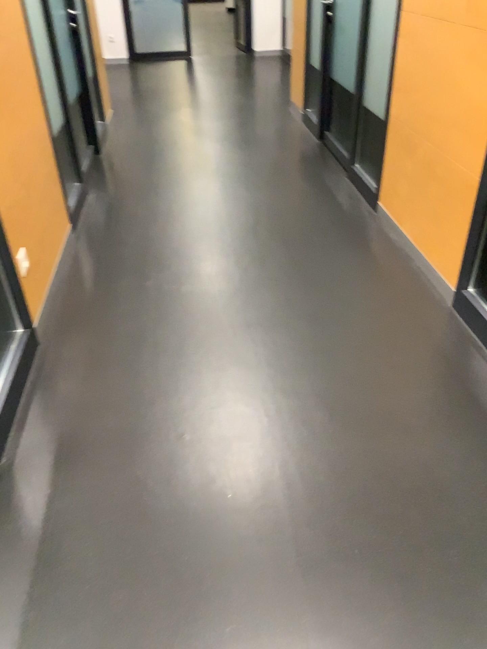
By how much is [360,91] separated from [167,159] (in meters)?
1.48

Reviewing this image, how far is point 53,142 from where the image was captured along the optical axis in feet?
8.54

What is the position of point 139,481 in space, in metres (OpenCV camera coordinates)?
(-0.32, 0.51, 1.66)

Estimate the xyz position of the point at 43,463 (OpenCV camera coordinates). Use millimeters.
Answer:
(-641, 471, 1734)

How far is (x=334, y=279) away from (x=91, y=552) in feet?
5.58

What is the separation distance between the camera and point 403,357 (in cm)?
213

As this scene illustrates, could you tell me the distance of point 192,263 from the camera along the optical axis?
2.82 meters

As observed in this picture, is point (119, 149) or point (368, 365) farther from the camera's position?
point (119, 149)

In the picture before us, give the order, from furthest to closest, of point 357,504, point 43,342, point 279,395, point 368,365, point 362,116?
point 362,116
point 43,342
point 368,365
point 279,395
point 357,504

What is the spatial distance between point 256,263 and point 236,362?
0.82 meters

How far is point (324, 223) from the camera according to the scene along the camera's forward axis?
3191mm

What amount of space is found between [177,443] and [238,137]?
348 cm

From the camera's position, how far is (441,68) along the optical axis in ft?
7.75

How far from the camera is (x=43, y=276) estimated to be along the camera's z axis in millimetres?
2461

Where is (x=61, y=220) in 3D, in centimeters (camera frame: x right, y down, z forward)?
(-91, -48, 269)

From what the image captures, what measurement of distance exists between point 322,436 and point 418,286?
1.08 m

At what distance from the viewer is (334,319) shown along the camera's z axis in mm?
2391

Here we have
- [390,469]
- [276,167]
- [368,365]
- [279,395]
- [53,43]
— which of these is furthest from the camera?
[276,167]

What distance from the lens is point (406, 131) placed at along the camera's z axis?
109 inches

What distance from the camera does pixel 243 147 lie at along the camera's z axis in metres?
4.40

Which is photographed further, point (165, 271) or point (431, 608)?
point (165, 271)

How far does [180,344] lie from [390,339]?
34.4 inches

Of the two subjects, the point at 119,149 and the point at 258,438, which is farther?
the point at 119,149
